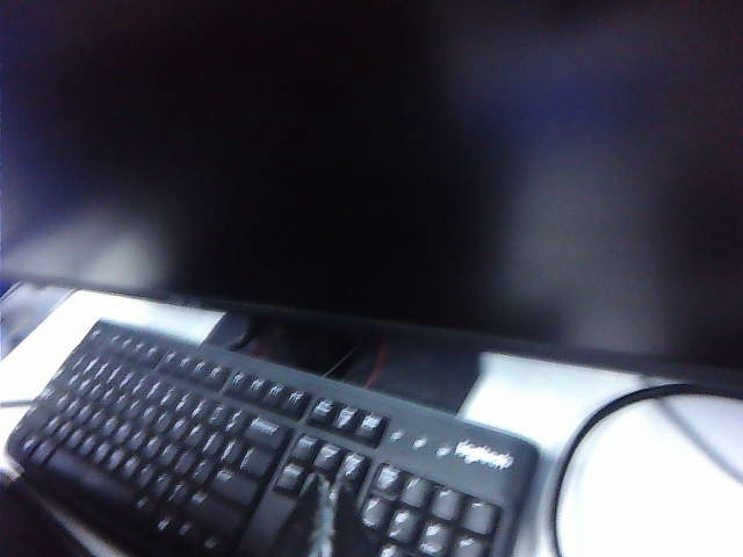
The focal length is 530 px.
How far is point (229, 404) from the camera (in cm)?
39.3
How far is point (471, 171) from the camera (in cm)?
16.0
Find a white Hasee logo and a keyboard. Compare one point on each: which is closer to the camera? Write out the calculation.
White Hasee logo: pixel (473, 453), depth ≈ 30.2 cm
Keyboard: pixel (184, 447), depth ≈ 38.4 cm
Comparison: 30.2 < 38.4
Closer to the camera: white Hasee logo
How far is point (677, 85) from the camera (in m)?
0.12
